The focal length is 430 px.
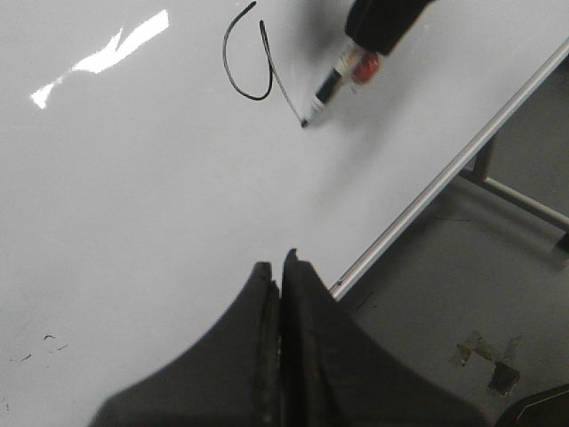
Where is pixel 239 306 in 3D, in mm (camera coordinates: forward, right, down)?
(96, -10, 25)

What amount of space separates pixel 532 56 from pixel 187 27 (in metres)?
0.439

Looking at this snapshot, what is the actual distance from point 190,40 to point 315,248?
212mm

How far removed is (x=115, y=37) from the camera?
311 millimetres

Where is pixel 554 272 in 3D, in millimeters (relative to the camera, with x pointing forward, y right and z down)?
(1202, 735, 215)

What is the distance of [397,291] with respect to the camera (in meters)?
1.246

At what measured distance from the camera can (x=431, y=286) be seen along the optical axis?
48.69 inches

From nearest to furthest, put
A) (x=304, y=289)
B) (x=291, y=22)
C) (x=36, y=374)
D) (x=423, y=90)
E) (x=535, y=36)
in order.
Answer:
(x=304, y=289), (x=36, y=374), (x=291, y=22), (x=423, y=90), (x=535, y=36)

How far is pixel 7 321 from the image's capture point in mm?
298

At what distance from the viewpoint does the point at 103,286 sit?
0.325 meters

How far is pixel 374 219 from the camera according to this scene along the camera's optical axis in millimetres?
448

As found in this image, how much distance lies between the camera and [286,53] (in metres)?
0.373

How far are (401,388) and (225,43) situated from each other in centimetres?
32.5

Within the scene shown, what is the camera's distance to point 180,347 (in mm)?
360

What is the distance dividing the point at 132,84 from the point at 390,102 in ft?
0.808

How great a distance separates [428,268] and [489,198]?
31.4 cm

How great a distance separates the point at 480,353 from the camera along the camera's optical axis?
1.109 m

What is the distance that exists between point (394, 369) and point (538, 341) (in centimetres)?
125.2

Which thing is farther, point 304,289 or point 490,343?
point 490,343

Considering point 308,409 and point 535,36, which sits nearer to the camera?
point 308,409

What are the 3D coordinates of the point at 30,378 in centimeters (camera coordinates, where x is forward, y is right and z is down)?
(30.8, -17.8, 12.9)

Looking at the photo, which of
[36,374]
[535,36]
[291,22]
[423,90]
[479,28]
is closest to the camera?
[36,374]

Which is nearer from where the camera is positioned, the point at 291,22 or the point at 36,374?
the point at 36,374
